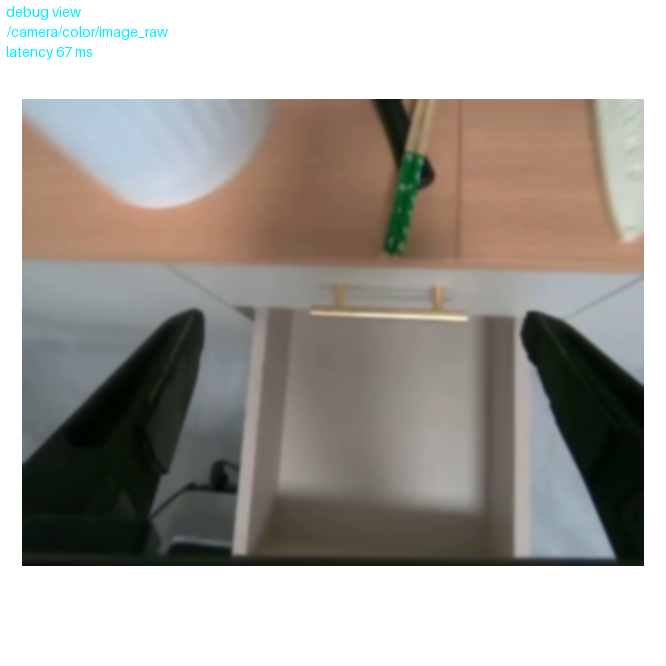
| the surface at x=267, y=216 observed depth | 30.8 centimeters. |
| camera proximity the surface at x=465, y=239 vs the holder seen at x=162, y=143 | The holder seen at x=162, y=143. |
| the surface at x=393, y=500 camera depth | 65.3 centimeters. |
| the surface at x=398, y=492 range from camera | 65.3 centimeters. |
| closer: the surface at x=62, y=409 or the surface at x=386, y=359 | The surface at x=386, y=359. |
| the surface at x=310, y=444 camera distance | 67.8 centimeters. |
